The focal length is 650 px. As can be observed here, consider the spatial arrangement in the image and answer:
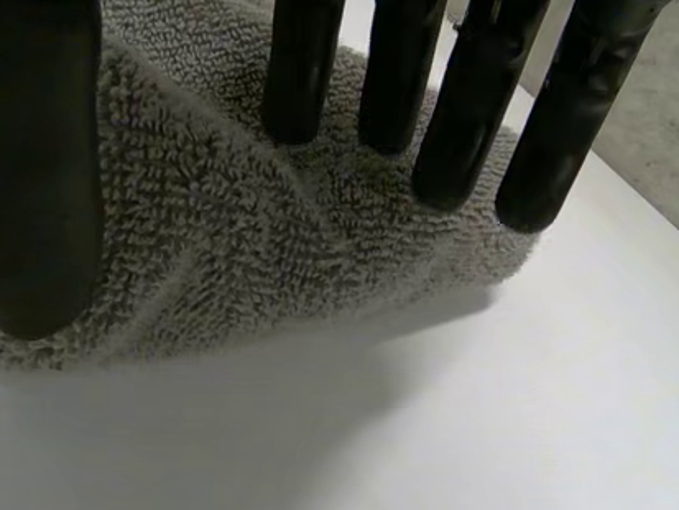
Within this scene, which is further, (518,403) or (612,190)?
(612,190)

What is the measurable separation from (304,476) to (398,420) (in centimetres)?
5.4

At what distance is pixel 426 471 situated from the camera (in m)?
0.25

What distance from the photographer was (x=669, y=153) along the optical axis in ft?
1.97

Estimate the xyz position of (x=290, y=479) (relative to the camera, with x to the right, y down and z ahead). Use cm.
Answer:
(-1.7, 7.7, 22.0)

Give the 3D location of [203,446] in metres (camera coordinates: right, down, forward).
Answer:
(-0.046, 0.065, 0.215)

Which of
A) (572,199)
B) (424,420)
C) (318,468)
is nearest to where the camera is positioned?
(318,468)

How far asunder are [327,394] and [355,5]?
411mm

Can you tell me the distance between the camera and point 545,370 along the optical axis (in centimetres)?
33.5

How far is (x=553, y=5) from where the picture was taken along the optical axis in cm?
63.1

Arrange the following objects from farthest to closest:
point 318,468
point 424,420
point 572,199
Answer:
point 572,199 → point 424,420 → point 318,468

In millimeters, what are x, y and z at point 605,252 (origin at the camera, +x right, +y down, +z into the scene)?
(189, -2, 470)

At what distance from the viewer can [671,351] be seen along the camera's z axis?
422mm

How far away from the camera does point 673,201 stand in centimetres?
60.7

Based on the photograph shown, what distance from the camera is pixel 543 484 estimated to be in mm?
283

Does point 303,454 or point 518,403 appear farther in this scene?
point 518,403

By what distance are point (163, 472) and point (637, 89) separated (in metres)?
0.56

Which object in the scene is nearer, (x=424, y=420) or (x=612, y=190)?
(x=424, y=420)

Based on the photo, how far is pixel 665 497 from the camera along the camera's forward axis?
32.1 cm

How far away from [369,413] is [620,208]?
0.38m

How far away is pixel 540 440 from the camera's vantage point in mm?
300

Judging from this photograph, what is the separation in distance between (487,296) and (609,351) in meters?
0.09

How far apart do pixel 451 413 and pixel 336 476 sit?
0.07m
